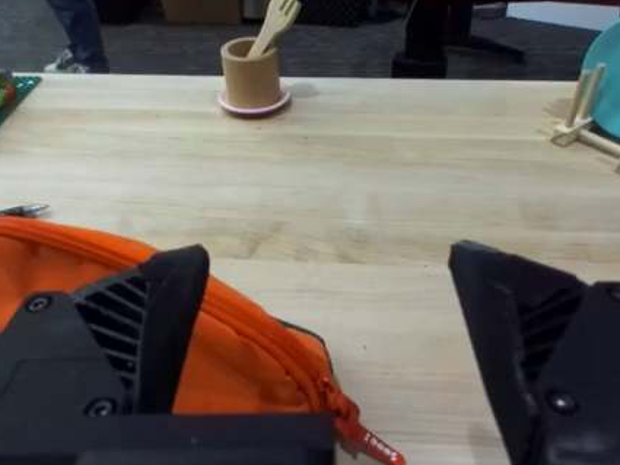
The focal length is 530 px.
### camera to the spot at pixel <546, 21> distance pls
(in metres)
2.969 m.

### camera to the spot at pixel <601, 121> distance pls
(in metres)
0.505 m.

### camera to the spot at pixel <57, 350> distance pls
(in metres)
0.127 m.

### camera to the spot at pixel <385, 37> distance pls
(in metres)
2.923 m.

### camera to the spot at pixel <401, 395> distance pls
(in metres)
0.319 m.

### camera to the spot at pixel <286, 372> distance pls
(in metres)
0.267 m.

### does the spot at pixel <358, 60> sit further than 6 m away from the lens
Reply YES or NO.
NO.

### For the log: distance between the spot at pixel <401, 395> and the spot at pixel <546, 21>, in metres?
3.224 m.

